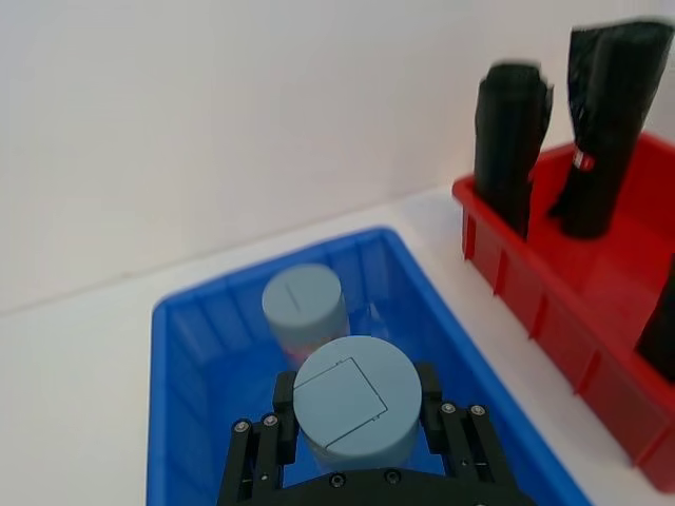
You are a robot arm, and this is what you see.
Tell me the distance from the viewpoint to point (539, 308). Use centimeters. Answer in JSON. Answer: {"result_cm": 26.9}
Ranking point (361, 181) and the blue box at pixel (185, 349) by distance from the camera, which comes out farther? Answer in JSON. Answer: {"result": "point (361, 181)"}
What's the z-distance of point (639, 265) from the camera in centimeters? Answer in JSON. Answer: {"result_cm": 33.3}
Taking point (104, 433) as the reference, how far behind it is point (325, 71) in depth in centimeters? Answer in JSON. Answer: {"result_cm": 5.6}
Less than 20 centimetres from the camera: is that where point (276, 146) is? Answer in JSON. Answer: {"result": false}
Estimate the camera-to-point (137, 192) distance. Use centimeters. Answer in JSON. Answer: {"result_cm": 36.4}
